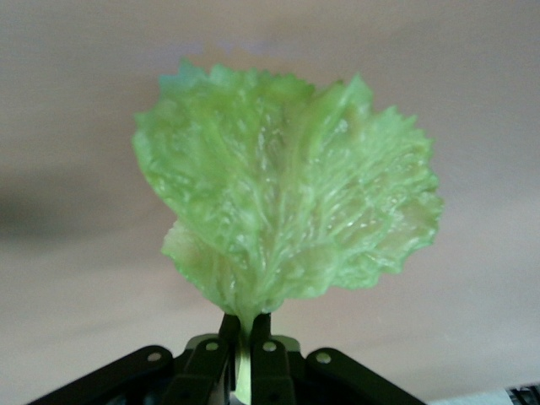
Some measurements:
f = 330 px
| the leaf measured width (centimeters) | 11.2 |
